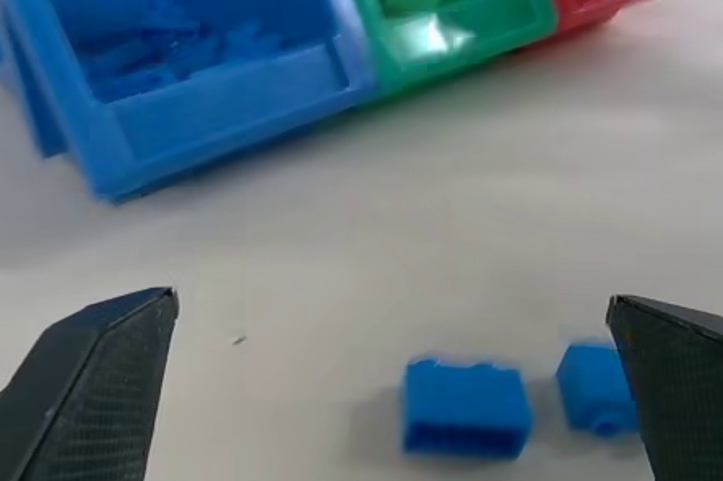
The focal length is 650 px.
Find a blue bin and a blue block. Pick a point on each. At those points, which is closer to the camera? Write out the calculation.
Blue bin: at (171, 26), depth ≈ 31.9 cm
Blue block: at (463, 410), depth ≈ 16.2 cm
Comparison: 16.2 < 31.9
Answer: blue block
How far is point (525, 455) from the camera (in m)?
0.169
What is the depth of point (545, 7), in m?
0.313
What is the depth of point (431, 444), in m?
0.166
